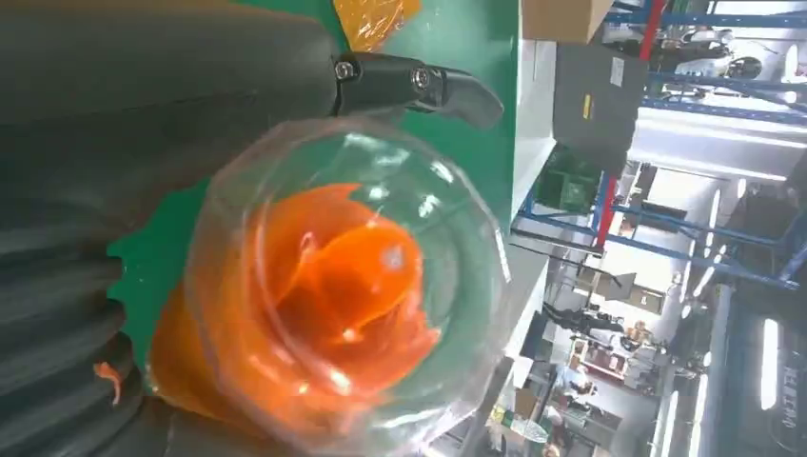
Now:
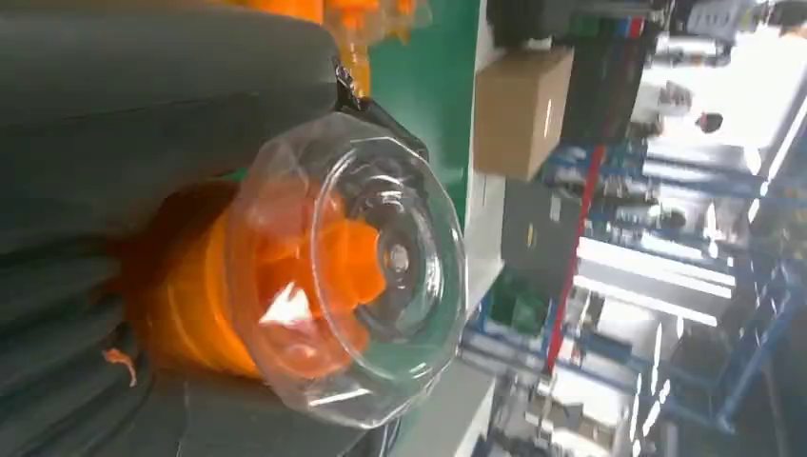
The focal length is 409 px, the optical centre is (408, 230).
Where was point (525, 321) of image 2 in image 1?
[574, 199]
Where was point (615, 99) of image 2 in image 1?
out of view
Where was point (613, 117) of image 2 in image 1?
out of view
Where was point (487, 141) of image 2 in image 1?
[538, 0]
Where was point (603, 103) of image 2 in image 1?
out of view
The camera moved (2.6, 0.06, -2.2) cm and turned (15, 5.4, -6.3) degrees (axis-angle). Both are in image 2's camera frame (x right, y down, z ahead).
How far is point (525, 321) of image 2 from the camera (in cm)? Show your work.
Match in image 1: (574, 199)
Lens distortion: small
Corrected for the turn = (574, 199) rotated by (-15, -5.4, 6.3) degrees = (530, 322)
Disparity in x = 530 - 525 = 5 px, too small to triangulate
Depth by eye ≈ 239.7 cm
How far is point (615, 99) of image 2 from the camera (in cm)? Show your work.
Match in image 1: out of view, so can't triangulate
Depth by eye ≈ 158.3 cm
